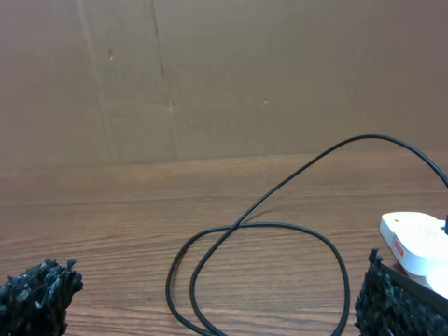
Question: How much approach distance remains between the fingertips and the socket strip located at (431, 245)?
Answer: 152 mm

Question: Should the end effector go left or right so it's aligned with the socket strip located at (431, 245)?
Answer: right

